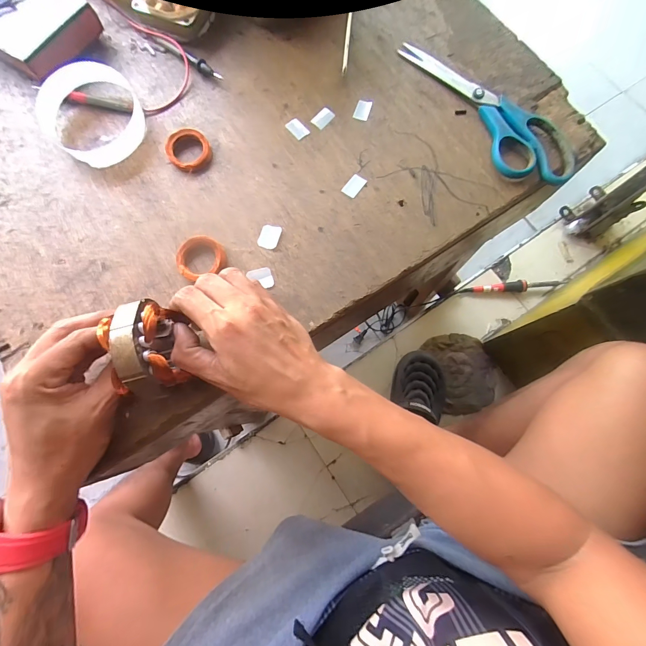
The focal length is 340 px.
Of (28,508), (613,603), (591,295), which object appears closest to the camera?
(613,603)

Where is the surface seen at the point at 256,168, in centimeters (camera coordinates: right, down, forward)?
(-6.9, -16.2, 35.4)

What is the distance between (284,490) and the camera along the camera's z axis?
2.415ft

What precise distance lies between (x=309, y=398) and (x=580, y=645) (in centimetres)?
23.6

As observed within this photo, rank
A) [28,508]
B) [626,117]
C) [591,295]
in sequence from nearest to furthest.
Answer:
1. [28,508]
2. [591,295]
3. [626,117]

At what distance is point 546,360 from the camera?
23.70 inches

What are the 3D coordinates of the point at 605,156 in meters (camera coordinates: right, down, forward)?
(1.019, -0.599, 1.216)

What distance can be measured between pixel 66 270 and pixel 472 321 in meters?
0.793

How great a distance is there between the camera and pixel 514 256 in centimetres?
93.0

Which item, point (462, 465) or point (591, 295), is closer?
point (462, 465)

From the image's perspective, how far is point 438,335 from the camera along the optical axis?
0.812m

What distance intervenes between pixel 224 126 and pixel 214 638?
1.814 feet

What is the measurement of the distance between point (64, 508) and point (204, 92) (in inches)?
16.55

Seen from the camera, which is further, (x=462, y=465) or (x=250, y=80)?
(x=250, y=80)

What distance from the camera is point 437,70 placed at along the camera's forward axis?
14.99 inches

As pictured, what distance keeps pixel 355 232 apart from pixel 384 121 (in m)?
0.137

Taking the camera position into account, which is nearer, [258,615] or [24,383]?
[24,383]

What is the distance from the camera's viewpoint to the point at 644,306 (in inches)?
15.37

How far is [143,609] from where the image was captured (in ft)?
1.219

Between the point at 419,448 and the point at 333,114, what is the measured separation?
0.350 metres

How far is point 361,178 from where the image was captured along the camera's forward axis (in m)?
0.351

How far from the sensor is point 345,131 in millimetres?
367

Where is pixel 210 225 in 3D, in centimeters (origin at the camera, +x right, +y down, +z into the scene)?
(-11.4, -9.8, 34.0)
